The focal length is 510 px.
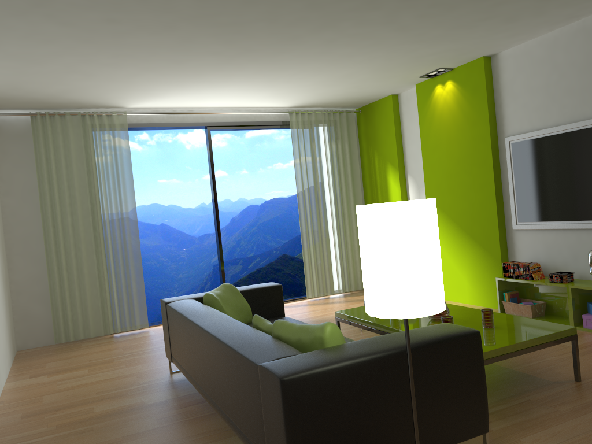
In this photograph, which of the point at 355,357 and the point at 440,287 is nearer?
the point at 440,287

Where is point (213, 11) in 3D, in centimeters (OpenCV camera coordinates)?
(-56, -142, 346)

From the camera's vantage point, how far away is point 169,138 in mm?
12524

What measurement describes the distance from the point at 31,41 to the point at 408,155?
453cm

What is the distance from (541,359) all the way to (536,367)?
204 mm

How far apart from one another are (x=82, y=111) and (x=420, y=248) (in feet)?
17.5

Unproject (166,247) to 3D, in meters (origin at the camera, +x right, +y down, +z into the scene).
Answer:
(-3.15, 0.61, 12.45)

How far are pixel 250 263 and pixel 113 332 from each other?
23.4 ft

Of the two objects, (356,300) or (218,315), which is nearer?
(218,315)

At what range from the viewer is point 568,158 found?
4.59m

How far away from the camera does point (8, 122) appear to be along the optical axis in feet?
18.5

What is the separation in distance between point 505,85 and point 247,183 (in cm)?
851

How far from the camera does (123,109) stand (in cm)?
609

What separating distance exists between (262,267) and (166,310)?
29.6 ft

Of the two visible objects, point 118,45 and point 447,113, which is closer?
point 118,45

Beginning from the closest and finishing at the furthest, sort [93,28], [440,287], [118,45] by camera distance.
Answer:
[440,287]
[93,28]
[118,45]

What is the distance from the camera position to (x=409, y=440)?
2.16 m

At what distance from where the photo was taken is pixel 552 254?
191 inches

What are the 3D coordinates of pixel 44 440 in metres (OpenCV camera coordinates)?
(-1.53, 1.33, 3.13)

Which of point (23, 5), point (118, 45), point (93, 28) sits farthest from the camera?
point (118, 45)

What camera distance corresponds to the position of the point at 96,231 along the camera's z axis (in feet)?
19.4

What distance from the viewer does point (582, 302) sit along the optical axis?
446cm

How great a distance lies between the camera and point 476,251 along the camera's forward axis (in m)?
5.61
